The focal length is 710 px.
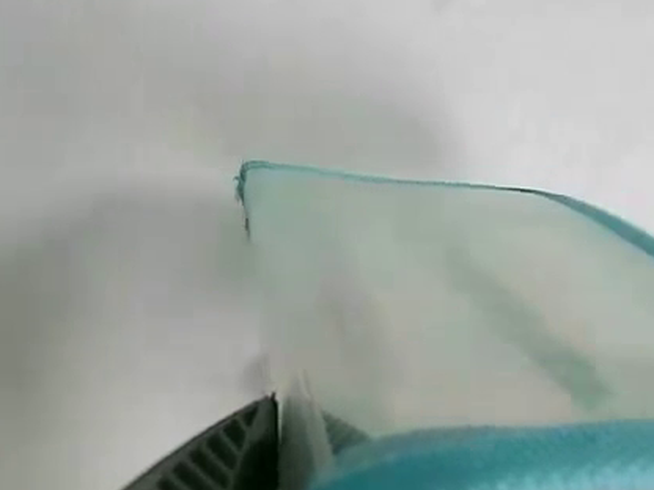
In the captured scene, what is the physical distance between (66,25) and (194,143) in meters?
0.088

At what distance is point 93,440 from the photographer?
30.5 cm

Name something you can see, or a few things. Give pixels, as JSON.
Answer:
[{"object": "pouch", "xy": [477, 300]}]

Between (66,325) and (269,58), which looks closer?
(66,325)

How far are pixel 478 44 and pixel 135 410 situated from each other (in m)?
0.255

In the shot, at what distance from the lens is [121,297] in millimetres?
324

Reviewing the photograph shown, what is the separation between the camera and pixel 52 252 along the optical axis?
1.068ft

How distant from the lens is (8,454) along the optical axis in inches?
11.79

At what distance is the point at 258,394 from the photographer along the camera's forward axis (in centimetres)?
32.0

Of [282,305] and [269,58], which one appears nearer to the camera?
[282,305]

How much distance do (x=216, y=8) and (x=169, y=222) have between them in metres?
0.117

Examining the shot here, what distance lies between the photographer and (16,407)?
12.01 inches

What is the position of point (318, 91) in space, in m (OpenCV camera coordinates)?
(-0.004, -0.078, 0.365)

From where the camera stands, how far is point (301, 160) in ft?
1.161

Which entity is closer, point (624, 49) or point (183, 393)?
point (183, 393)

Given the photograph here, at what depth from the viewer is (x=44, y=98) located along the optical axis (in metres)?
0.345

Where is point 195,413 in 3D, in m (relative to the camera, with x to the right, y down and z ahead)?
(-0.059, 0.076, 0.315)

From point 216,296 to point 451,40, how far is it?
185 mm
